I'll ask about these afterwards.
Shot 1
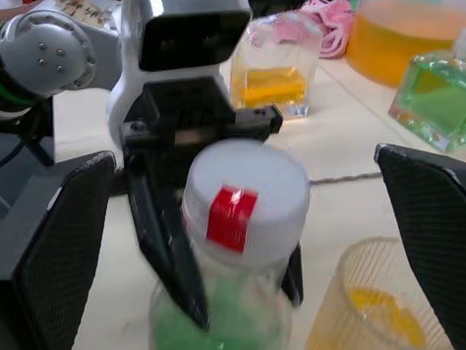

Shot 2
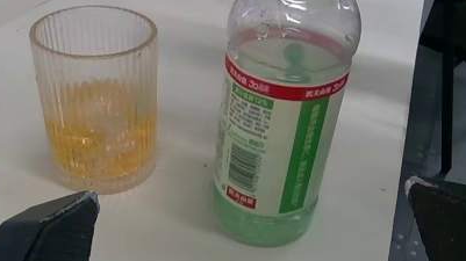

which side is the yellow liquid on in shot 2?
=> left
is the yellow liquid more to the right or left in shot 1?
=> right
